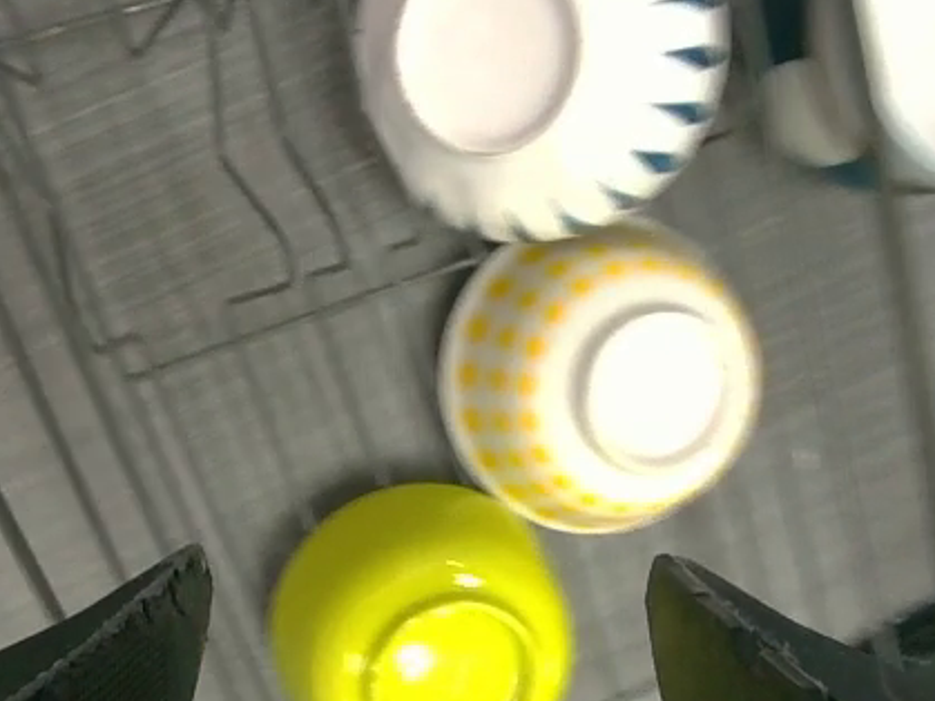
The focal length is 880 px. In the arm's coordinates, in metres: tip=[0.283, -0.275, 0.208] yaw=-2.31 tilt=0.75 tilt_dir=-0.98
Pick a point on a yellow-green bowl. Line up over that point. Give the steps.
Yellow-green bowl: at (422, 646)
Spot straight below the gripper: (329, 432)
Error right in the picture ~ 0.022 m
Error up in the picture ~ -0.061 m
Picture right, in the arm's axes = (cos(yaw), sin(yaw)) = (cos(-2.31), sin(-2.31)) = (-0.674, -0.739)
Picture up, in the arm's axes = (-sin(yaw), cos(yaw)) = (0.739, -0.674)
Move = error right * picture right + error up * picture up = 0.022 * (-0.674, -0.739) + (-0.061) * (0.739, -0.674) = (-0.060, 0.025) m
Target = tip + move = (0.283, -0.275) + (-0.060, 0.025) = (0.223, -0.250) m
Distance to move = sqrt((-0.060)**2 + 0.025**2) = 0.065 m
Lined up already (within 0.02 m)? 0.065 >= 0.02, so no
